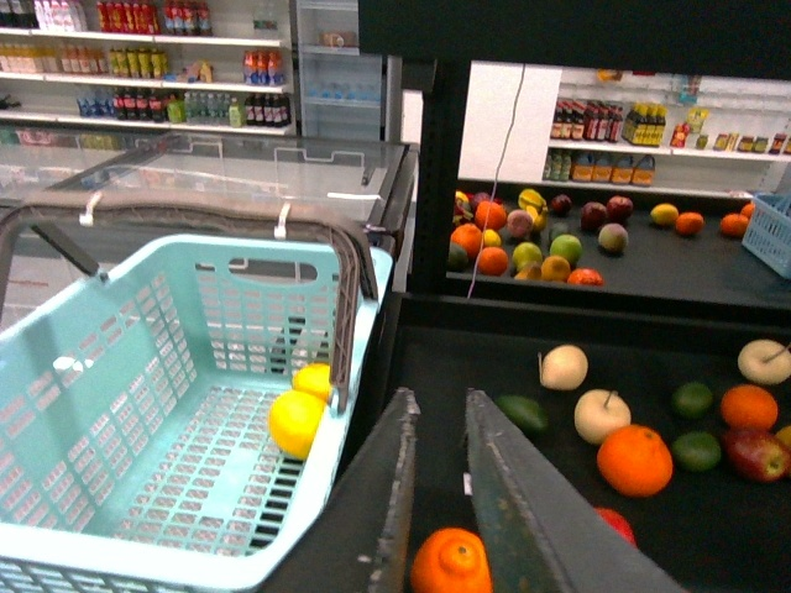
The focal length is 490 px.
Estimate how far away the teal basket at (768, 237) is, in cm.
147.0
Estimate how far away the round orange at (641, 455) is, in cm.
68.2
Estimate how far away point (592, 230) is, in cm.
154.2
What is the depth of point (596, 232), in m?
1.537
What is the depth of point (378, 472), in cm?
7.3
